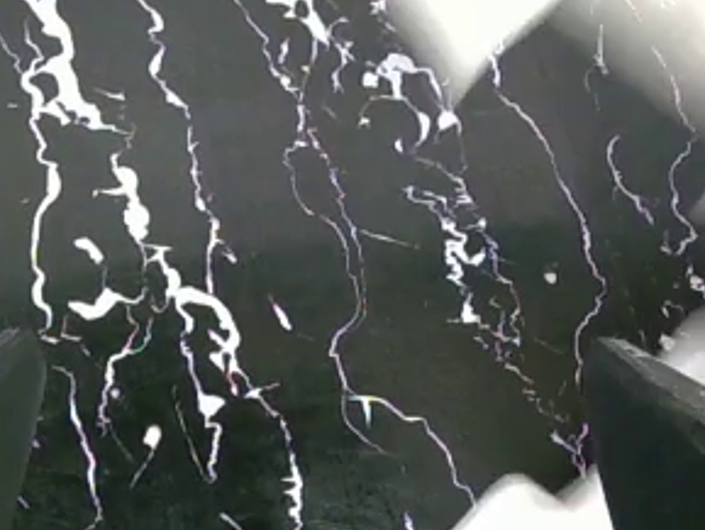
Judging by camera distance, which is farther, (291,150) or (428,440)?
(291,150)

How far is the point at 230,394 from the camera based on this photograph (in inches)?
12.19

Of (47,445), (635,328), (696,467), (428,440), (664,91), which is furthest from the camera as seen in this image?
(664,91)

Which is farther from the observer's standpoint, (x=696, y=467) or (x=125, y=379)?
(x=125, y=379)

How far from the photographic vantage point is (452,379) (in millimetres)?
328

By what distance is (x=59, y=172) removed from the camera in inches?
12.94

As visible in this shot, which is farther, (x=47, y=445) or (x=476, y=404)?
(x=476, y=404)

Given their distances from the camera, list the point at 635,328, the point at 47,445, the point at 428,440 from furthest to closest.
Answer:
the point at 635,328
the point at 428,440
the point at 47,445

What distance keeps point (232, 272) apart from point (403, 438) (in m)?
0.081

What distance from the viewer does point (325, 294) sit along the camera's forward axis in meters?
0.331

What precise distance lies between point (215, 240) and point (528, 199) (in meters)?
0.121

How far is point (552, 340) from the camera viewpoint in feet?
1.126

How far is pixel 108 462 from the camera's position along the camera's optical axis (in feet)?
0.960

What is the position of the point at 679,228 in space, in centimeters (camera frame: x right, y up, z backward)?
(12.8, 1.4, -37.6)

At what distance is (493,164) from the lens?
370 mm

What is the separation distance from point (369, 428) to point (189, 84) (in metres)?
0.144

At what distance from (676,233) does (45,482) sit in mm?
249

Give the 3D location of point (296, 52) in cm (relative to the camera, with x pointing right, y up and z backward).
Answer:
(-2.2, 8.3, -37.2)

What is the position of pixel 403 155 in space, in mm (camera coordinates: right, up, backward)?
(19, 42, -362)

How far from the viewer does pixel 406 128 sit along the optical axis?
14.49 inches

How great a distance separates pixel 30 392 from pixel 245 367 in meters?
0.167

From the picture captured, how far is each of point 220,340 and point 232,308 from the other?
0.012 meters

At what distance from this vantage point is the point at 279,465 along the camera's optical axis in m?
0.304
